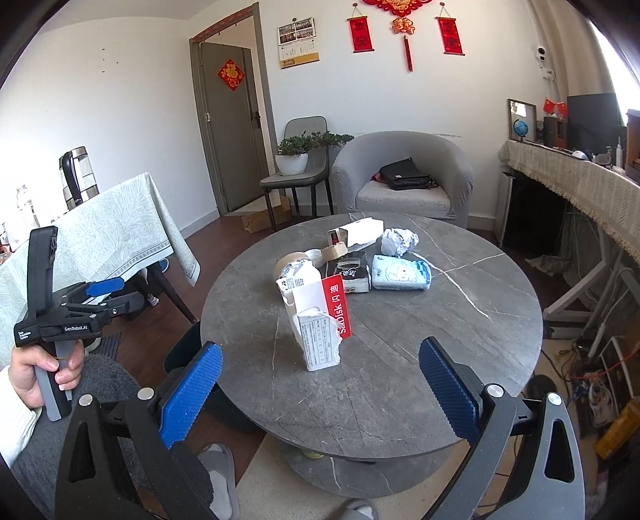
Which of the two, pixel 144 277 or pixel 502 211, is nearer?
pixel 144 277

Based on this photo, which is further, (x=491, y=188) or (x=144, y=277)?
(x=491, y=188)

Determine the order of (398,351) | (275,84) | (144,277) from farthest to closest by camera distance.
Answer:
(275,84)
(144,277)
(398,351)

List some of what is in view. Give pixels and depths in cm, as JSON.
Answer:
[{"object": "round table", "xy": [401, 360], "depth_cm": 20.9}, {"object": "upright torn SanDisk box", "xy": [320, 320], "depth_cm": 18.1}]

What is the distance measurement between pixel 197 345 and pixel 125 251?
367 millimetres

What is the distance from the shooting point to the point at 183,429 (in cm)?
6.5

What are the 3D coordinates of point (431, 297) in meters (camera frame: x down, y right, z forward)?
(0.033, 0.136, 0.276)

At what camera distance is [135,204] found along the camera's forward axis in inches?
22.42

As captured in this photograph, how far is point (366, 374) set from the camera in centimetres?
20.2

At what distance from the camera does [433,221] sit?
468mm

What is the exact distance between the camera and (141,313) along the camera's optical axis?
1.152 metres

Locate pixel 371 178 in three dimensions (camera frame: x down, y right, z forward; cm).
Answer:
(-57.1, 32.9, 144.4)

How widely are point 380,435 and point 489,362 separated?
0.126 m

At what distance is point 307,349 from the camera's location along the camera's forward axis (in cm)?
19.4

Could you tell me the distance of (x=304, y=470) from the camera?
15.76 inches

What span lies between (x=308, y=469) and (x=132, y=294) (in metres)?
0.486

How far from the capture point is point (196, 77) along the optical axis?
163.6cm

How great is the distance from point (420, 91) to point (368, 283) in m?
1.608
